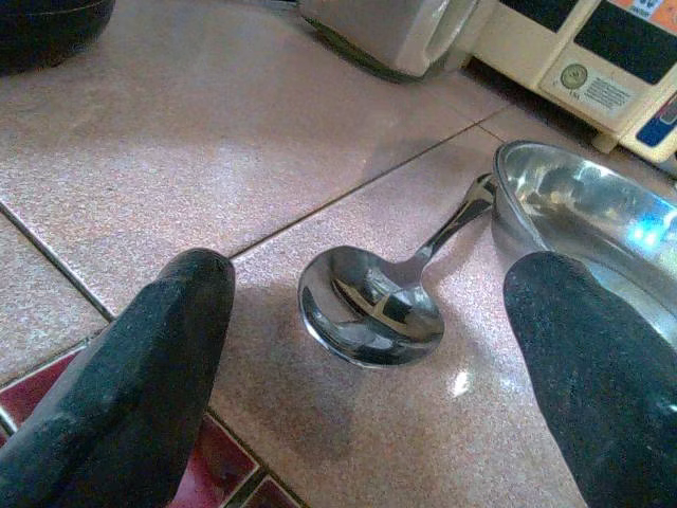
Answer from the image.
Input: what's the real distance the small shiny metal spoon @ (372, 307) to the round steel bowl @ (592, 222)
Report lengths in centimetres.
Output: 16.2 cm
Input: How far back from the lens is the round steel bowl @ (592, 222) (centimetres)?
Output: 22.3 cm
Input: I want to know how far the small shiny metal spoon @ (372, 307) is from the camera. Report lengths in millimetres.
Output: 124 mm
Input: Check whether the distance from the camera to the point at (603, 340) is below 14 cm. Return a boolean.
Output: true
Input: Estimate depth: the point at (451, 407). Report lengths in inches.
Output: 4.7 in
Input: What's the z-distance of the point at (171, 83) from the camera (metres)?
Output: 0.184 m
